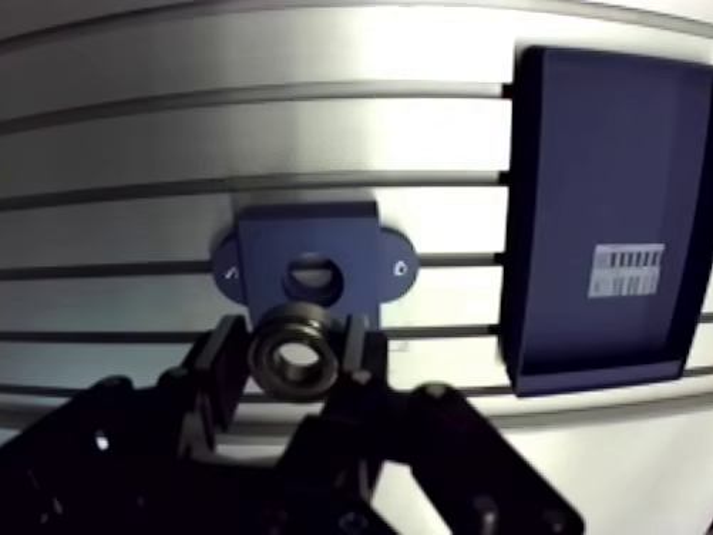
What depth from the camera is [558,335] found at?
1.092 feet

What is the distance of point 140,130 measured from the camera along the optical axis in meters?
0.283

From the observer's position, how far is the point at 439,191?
300 mm

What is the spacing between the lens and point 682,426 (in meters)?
0.367

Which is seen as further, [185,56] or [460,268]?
[460,268]

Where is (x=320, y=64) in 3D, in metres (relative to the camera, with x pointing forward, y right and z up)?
(0.269, -0.019, 0.105)

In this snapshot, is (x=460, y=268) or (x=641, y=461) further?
(x=641, y=461)

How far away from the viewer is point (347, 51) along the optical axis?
267mm

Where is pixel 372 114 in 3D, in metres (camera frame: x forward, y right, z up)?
(0.281, 0.008, 0.081)

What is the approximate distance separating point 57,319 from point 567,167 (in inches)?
13.41

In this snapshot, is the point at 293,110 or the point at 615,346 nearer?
the point at 293,110

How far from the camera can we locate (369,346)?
0.161 metres

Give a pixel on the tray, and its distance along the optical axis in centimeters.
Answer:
(616, 214), 29.8 centimeters

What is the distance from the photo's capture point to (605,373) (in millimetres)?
321

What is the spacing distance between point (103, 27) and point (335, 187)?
0.540 feet

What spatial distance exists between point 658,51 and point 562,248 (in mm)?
132

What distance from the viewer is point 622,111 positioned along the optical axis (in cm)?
27.1

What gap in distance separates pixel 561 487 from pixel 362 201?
11.21 inches
